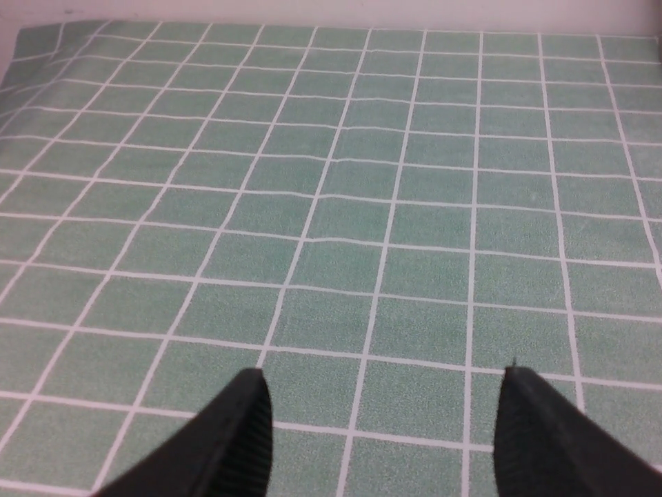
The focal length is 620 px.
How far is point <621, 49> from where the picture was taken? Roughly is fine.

50 centimetres

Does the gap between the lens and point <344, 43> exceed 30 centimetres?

yes

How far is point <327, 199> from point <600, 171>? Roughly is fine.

17 centimetres

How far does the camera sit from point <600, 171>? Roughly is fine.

38 centimetres

